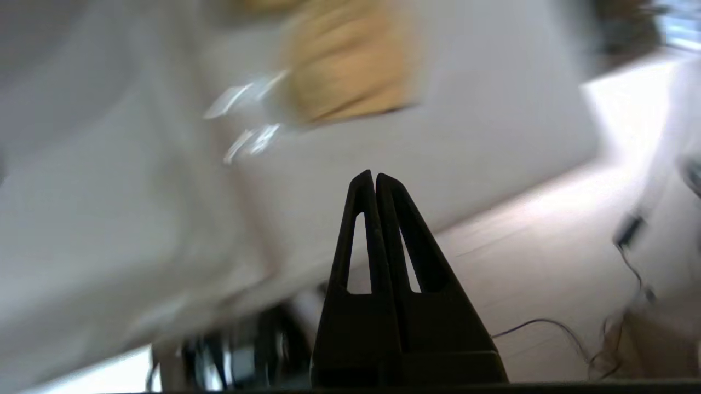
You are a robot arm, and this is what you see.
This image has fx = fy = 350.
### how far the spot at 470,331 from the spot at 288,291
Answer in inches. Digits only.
11.7

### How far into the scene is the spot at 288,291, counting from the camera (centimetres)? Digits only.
34.9

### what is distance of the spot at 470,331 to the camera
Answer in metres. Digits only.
0.072

